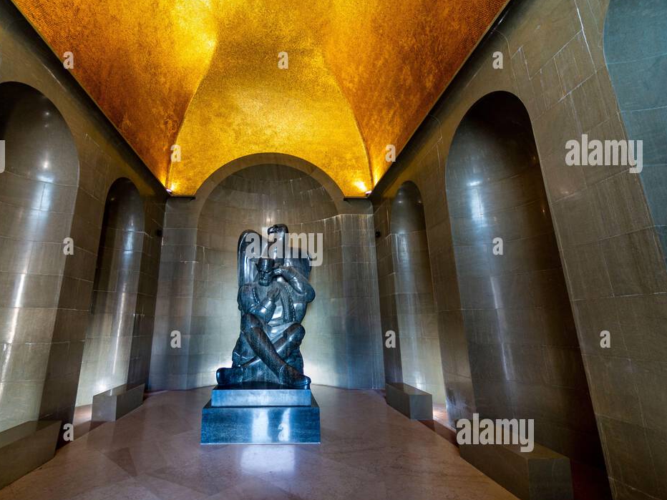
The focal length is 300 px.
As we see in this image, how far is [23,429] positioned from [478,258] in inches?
297

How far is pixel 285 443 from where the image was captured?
4.16 meters

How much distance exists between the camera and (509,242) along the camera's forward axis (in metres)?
6.06

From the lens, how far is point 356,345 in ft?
28.9

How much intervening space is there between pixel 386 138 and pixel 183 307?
746 cm

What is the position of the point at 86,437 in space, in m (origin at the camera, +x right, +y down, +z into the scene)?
(-4.08, 3.09, 3.97)

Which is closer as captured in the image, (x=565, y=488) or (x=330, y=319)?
(x=565, y=488)

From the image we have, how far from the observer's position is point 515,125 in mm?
5981

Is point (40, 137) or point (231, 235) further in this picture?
point (231, 235)

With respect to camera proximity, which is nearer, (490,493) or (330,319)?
(490,493)

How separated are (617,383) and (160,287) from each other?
921 cm

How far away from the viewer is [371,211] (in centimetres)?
1002

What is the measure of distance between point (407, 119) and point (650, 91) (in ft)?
15.3

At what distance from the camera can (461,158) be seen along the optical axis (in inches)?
247

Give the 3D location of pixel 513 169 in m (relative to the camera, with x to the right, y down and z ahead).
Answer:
(3.06, -1.36, 6.20)

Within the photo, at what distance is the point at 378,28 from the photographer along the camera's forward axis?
7668 mm

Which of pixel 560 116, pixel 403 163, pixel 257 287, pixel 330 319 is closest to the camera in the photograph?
pixel 560 116

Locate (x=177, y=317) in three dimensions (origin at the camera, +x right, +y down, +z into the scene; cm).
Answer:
(-467, 202, 794)

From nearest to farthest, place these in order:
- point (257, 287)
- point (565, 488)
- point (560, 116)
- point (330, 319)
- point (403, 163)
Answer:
point (565, 488) → point (560, 116) → point (257, 287) → point (403, 163) → point (330, 319)

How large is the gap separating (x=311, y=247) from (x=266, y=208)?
7.14ft

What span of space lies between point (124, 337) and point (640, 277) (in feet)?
29.3

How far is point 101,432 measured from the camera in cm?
420

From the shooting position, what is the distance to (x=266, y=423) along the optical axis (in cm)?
417
